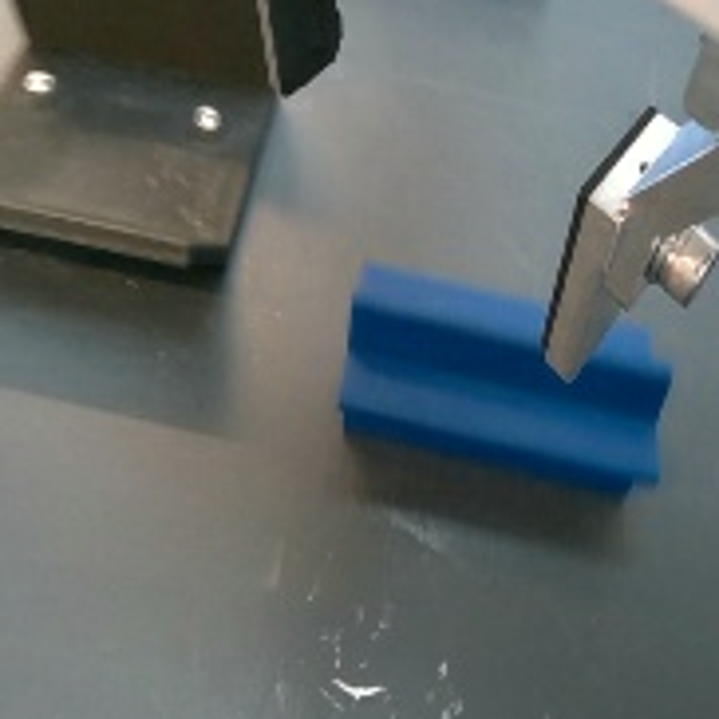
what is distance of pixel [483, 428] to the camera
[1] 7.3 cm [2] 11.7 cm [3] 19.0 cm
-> [3] 19.0 cm
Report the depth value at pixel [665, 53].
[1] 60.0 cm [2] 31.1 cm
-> [2] 31.1 cm
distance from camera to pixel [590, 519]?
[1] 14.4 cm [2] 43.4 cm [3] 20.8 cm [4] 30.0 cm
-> [3] 20.8 cm
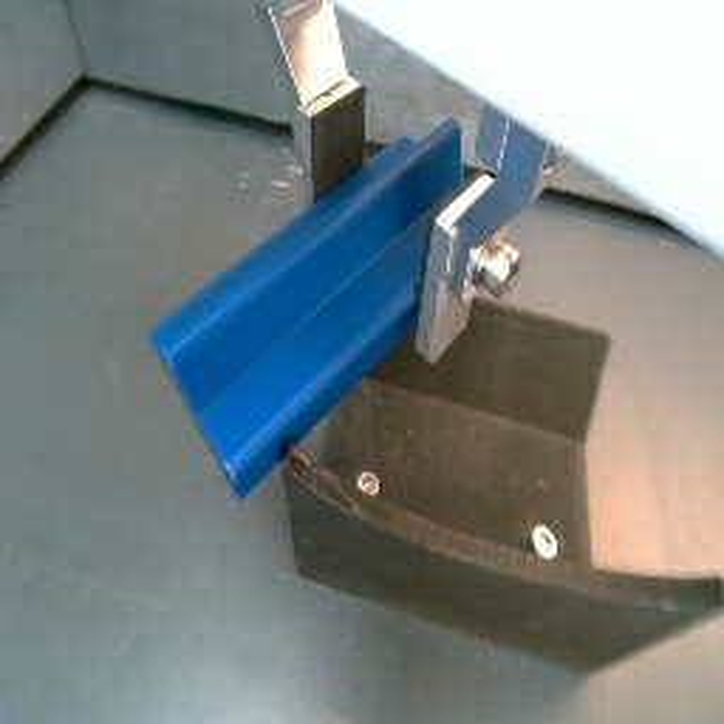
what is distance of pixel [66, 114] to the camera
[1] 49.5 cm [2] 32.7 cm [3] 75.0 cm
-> [2] 32.7 cm
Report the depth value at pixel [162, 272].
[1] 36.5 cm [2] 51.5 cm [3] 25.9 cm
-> [3] 25.9 cm
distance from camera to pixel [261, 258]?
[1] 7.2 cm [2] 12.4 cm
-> [2] 12.4 cm
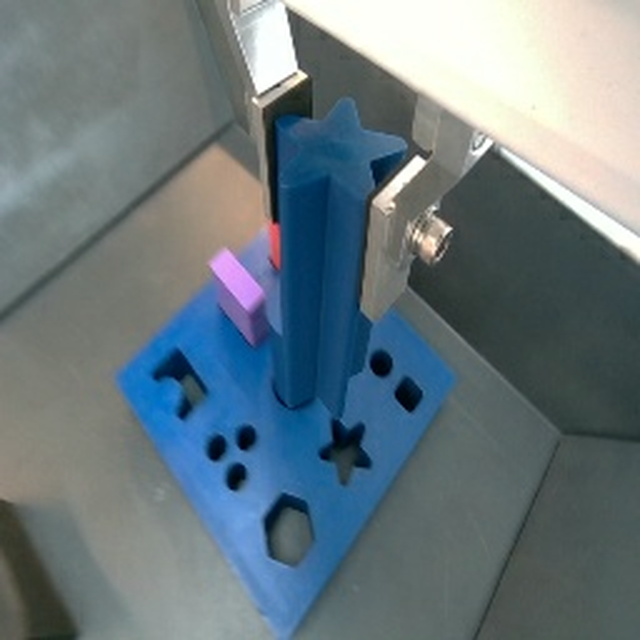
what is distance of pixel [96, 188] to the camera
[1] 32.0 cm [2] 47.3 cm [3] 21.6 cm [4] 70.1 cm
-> [2] 47.3 cm
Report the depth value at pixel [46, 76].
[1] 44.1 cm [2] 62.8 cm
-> [1] 44.1 cm
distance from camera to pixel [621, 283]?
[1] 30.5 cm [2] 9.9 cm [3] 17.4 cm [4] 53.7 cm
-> [1] 30.5 cm
